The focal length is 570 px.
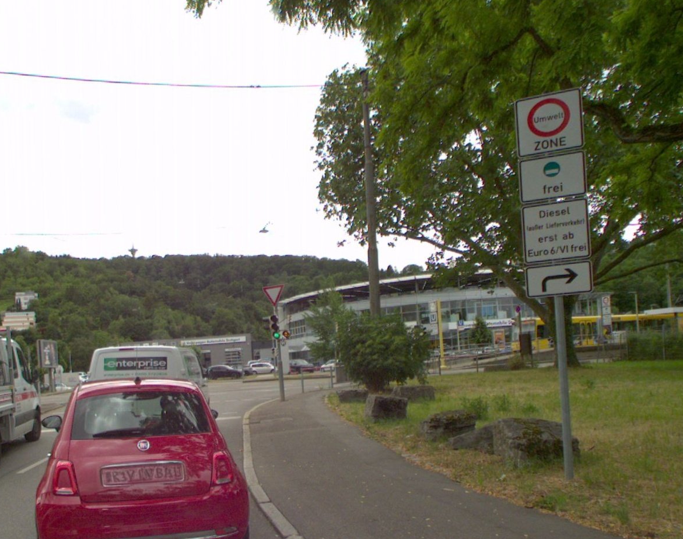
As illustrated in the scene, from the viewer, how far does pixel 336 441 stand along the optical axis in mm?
9603

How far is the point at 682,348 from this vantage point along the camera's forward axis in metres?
32.4

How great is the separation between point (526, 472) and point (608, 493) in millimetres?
942

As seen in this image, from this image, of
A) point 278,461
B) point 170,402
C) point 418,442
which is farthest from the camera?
point 418,442

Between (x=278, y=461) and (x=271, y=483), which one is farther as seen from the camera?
(x=278, y=461)

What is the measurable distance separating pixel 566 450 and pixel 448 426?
7.25ft

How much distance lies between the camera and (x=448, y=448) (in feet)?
27.2

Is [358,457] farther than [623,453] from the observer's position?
Yes

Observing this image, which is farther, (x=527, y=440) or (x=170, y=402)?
(x=527, y=440)

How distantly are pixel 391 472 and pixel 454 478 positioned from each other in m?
0.77

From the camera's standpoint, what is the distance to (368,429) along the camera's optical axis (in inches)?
412

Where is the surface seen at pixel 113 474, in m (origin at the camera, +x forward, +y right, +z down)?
(3.65, -1.62, 1.43)

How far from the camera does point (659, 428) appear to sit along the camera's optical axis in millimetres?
8844

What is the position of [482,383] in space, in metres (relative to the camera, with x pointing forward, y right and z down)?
(19.89, 4.48, 3.86)

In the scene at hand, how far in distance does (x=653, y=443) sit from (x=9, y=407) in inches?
375

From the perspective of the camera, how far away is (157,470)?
148 inches

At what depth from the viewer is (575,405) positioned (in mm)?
12444

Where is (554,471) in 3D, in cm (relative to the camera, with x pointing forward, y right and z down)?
(654, 227, 221)

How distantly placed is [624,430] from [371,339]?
10059 mm

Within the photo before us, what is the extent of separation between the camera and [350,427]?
1092 cm

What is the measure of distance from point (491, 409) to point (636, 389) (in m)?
4.25

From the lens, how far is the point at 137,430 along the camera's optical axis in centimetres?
567

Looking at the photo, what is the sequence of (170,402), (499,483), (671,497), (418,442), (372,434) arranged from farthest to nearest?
(372,434), (418,442), (499,483), (671,497), (170,402)
